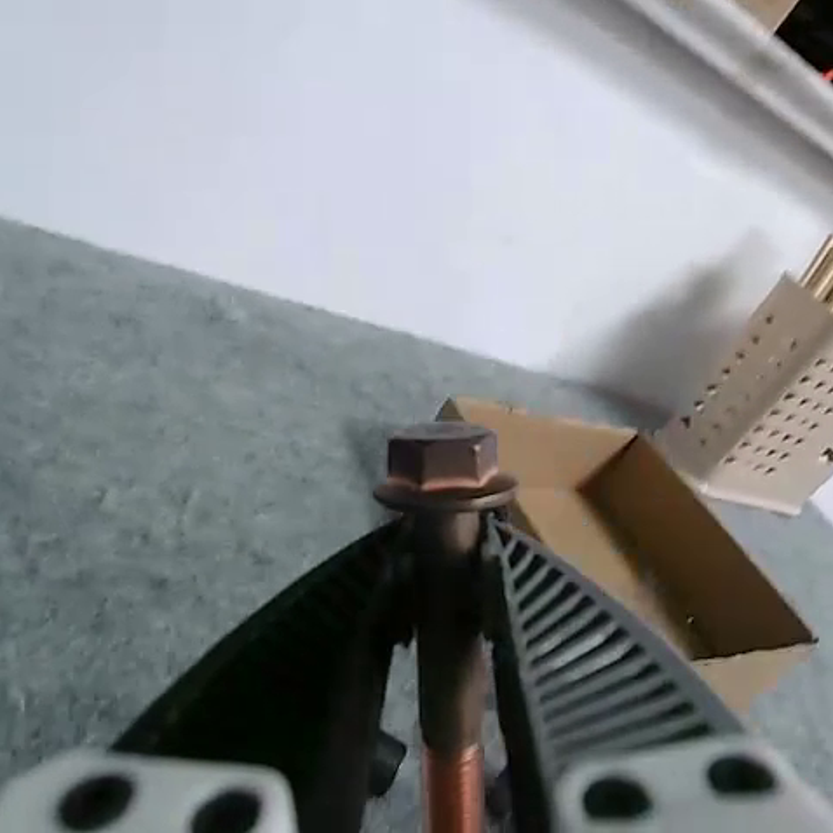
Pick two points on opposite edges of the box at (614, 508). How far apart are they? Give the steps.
Actual size ≈ 19.2 cm
Edge pixels: (491, 403), (796, 663)
Apparent size = √((796 − 491)² + (663 − 403)²) = 401 px
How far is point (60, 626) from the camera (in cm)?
23.7
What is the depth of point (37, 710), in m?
0.214
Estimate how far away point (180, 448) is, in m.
0.326
